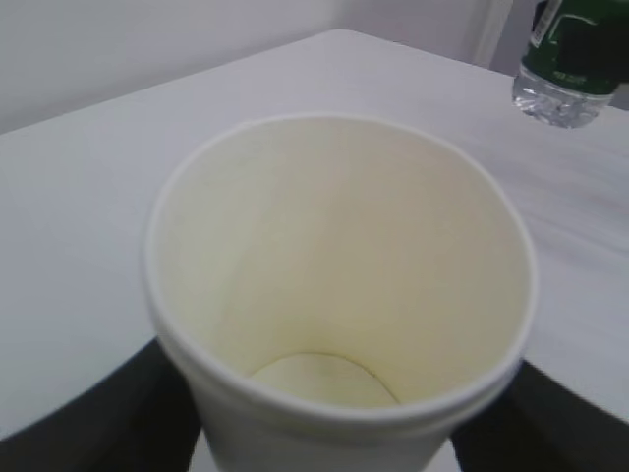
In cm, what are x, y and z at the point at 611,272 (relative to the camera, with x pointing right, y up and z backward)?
(19.6, -3.5, -32.3)

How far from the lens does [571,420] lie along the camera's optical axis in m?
0.073

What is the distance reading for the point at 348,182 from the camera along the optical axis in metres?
0.115

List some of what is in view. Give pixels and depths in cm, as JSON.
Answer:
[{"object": "paper cup", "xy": [339, 295], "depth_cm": 13.7}]

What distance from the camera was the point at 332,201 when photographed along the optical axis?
11.9 centimetres

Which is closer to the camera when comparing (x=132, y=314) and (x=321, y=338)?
(x=321, y=338)

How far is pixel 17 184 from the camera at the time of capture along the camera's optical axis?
1.026ft

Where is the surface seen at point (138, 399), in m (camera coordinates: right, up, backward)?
(-0.029, -0.030, -0.081)

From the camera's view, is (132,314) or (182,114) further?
(182,114)

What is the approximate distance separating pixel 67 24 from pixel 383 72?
35.7 cm

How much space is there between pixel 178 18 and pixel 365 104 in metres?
0.207

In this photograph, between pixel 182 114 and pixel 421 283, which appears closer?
pixel 421 283

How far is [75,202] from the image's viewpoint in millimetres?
308

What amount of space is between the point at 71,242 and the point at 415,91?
41.4cm

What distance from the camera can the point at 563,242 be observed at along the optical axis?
34.6 centimetres

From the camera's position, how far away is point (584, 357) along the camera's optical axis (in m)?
0.259

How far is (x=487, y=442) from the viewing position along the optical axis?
90 millimetres

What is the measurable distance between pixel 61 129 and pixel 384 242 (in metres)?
0.341
